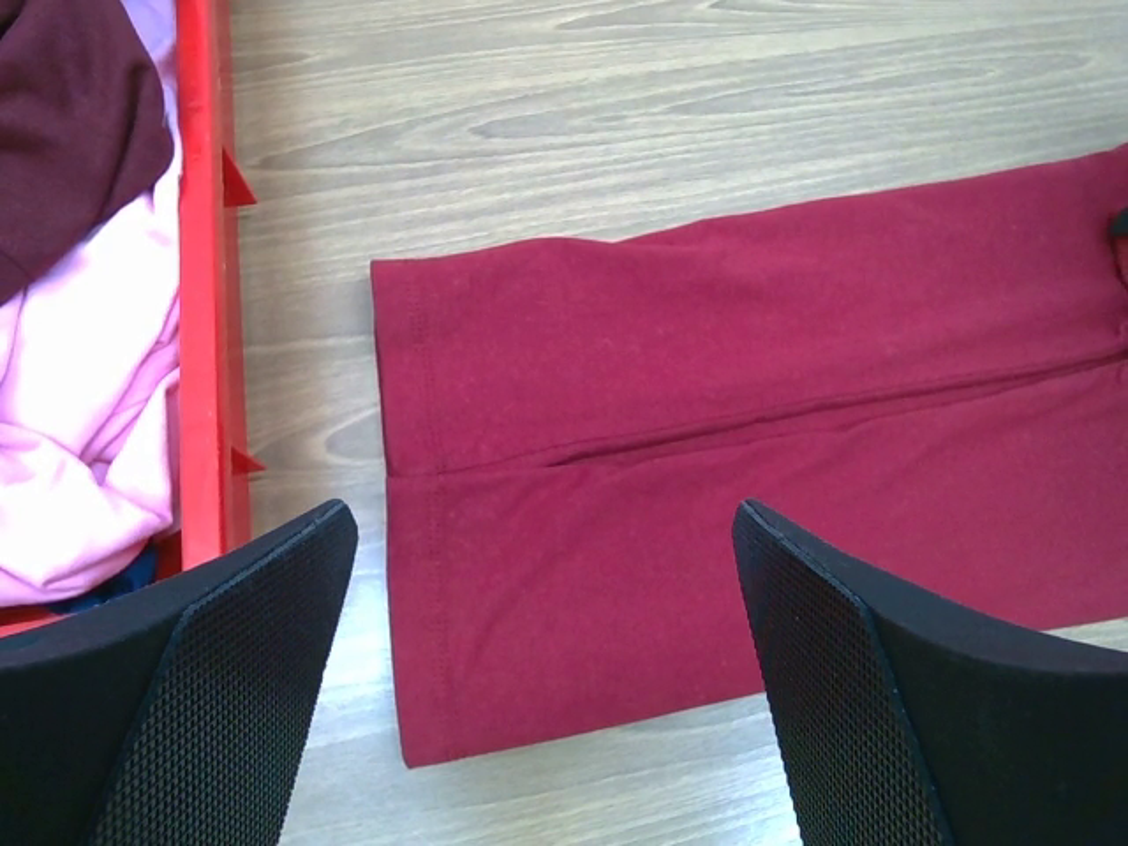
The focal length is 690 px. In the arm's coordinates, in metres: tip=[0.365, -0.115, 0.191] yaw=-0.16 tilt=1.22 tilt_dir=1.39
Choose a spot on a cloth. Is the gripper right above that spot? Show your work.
Cloth: pixel (890, 365)
Where the gripper would land: (534, 602)
Gap right in the picture ~ 0.178 m
Gap up in the picture ~ 0.118 m
Picture right, in the arm's axes = (cos(yaw), sin(yaw)) = (cos(-0.16), sin(-0.16)) = (0.987, -0.159)
Picture up, in the arm's axes = (-sin(yaw), cos(yaw)) = (0.159, 0.987)
Move = gap right * picture right + gap up * picture up = 0.178 * (0.987, -0.159) + 0.118 * (0.159, 0.987) = (0.194, 0.088) m
Goal = tip + move = (0.365, -0.115) + (0.194, 0.088) = (0.559, -0.027) m
Length of the move = sqrt(0.194**2 + 0.088**2) = 0.213 m
Lined up (within 0.02 m)? 0.213 >= 0.02, so no
